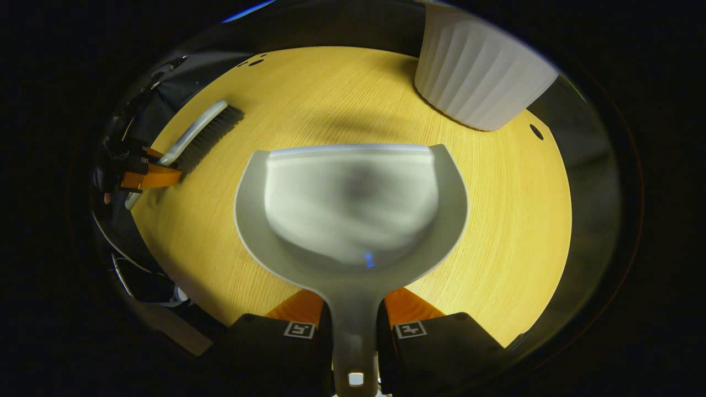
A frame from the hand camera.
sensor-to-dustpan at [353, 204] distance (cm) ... 17.3
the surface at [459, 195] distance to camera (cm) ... 14.3
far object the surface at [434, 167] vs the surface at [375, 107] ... surface at [375, 107]
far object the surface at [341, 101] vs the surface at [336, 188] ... surface at [341, 101]
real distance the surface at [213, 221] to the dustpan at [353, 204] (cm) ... 19.6
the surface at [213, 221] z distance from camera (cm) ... 18.6
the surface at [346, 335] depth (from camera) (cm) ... 7.6
